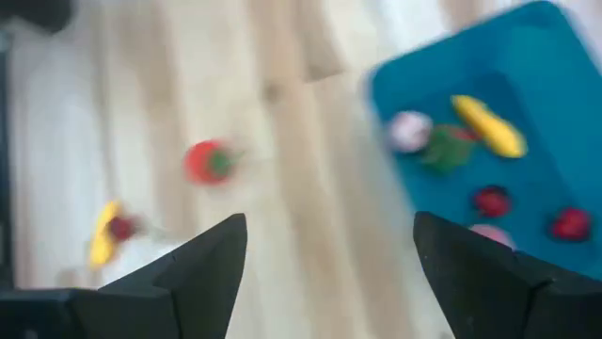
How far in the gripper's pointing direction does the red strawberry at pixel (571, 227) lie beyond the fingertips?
Around 8.2 centimetres
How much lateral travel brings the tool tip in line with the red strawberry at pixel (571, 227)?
Right: 17.1 centimetres
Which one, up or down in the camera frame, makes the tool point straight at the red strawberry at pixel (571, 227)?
Down
